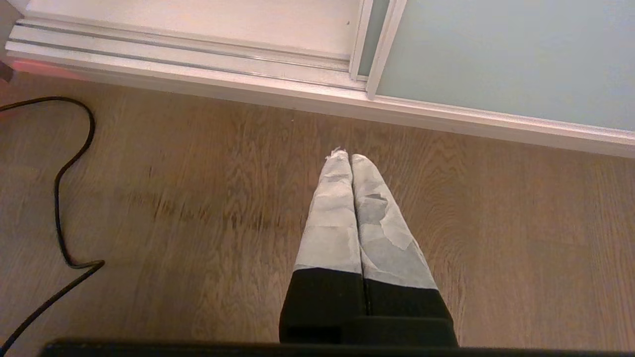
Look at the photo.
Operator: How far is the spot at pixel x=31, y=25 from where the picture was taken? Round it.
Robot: Estimated at 28 in.
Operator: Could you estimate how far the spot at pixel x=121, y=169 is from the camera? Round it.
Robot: Maybe 27 in.
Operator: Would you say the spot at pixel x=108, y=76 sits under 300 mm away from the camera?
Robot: no
